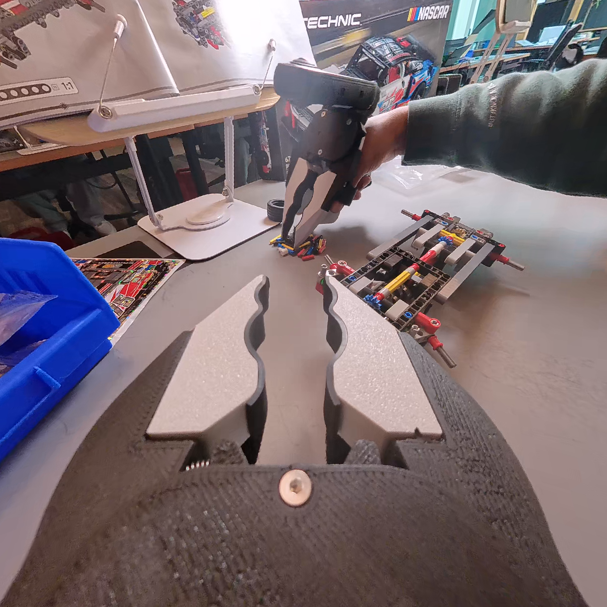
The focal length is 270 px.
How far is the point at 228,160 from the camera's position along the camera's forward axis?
0.439 meters

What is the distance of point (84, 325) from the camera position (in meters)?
0.202

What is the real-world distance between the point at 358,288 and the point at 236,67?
0.345m

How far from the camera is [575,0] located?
157.94 inches

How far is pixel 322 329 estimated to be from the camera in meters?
0.250

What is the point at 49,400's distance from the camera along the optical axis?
0.626 feet

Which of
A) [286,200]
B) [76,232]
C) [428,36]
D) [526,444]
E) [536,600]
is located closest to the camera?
[536,600]

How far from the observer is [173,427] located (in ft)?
0.207

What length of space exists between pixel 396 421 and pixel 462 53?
478.1 centimetres

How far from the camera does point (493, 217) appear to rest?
1.282 ft

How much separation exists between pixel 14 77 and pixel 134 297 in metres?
0.214

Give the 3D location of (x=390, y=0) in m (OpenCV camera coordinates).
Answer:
(0.152, -0.532, 0.476)

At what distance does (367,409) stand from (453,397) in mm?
24

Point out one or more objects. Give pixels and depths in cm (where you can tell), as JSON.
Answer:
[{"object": "part-built chassis", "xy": [424, 271], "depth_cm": 23.2}, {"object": "blue bin", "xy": [29, 330]}, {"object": "white book stand", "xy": [199, 223], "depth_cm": 42.3}, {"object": "sticker sheet", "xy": [130, 282], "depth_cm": 33.1}, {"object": "open instruction booklet", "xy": [81, 36], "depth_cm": 25.0}]

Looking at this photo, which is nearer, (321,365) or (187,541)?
(187,541)

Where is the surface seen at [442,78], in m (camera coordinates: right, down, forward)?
(1.213, -1.971, 2.386)

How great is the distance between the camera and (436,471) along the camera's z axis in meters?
0.057

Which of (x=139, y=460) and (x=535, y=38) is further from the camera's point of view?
(x=535, y=38)
